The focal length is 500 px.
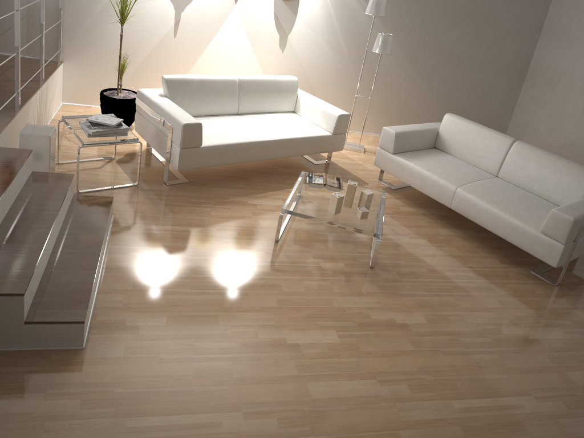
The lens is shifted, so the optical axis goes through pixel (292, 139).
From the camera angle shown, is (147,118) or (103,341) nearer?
(103,341)

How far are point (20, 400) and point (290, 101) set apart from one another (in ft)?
11.6

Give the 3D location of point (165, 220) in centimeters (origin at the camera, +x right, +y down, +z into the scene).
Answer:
(-88, 57, 348)

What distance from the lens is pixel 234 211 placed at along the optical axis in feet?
12.4

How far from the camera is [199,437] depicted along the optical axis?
2003 mm

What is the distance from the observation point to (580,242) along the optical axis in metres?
3.57

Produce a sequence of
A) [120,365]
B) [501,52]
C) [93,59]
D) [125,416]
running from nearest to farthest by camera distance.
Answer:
[125,416] → [120,365] → [93,59] → [501,52]

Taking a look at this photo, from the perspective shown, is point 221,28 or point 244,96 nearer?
point 244,96

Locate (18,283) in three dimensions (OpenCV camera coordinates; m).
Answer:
(-1.21, 0.64, 2.21)

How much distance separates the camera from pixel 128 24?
5.15m

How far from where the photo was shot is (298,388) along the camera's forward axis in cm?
232

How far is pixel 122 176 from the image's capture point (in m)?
3.99

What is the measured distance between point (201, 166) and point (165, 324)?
1.57m

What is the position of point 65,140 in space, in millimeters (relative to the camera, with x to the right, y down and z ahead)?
(-2010, 13, 4428)

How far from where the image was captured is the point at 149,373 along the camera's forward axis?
2.25m

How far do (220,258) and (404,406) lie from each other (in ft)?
4.54

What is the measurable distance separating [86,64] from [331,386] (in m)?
4.16

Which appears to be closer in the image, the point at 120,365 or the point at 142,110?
the point at 120,365

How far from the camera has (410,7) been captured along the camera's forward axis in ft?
18.8

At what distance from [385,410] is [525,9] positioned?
17.3 ft

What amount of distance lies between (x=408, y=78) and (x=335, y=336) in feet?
13.1

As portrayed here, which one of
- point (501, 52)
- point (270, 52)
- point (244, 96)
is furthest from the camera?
point (501, 52)

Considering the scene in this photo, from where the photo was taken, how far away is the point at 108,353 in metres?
2.32
